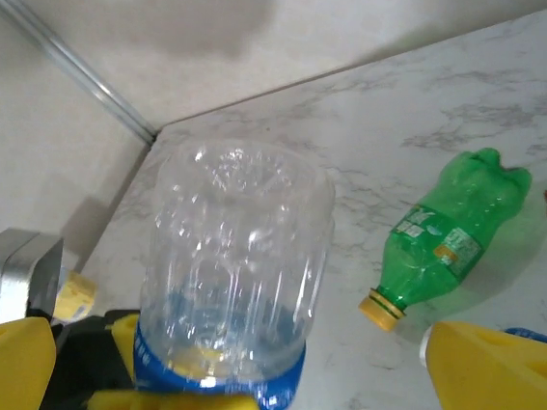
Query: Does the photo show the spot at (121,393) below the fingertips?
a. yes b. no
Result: a. yes
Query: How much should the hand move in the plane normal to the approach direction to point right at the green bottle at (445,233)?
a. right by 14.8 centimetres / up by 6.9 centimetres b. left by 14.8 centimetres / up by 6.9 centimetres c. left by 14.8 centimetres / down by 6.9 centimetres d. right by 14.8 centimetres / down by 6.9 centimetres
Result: d. right by 14.8 centimetres / down by 6.9 centimetres
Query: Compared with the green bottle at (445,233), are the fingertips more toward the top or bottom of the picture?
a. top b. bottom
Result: b. bottom
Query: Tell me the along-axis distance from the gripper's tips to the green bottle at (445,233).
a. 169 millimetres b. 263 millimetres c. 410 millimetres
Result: a. 169 millimetres
